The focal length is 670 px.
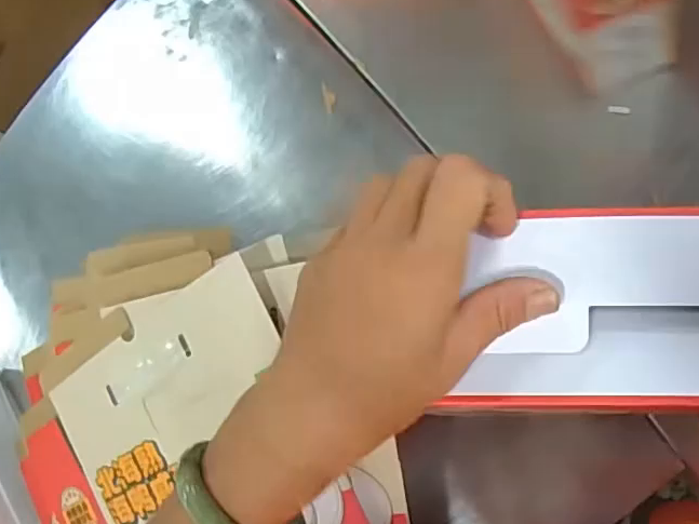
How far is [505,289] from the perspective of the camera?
278mm

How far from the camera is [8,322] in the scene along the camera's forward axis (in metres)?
1.926

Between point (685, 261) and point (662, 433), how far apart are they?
12.18 inches

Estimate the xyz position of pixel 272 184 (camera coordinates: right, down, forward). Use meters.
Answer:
(-0.085, -0.085, 0.719)

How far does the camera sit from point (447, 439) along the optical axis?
578 mm

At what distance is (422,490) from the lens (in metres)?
0.581

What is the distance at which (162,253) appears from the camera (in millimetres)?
613

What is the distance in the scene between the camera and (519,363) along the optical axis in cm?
28.6

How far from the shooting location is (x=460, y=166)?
0.267m

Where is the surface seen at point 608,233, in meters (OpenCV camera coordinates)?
(0.114, -0.015, 0.280)

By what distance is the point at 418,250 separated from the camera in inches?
10.37

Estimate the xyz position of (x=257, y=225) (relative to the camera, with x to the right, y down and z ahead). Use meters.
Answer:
(-0.101, -0.042, 0.721)

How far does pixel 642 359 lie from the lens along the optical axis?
0.266m
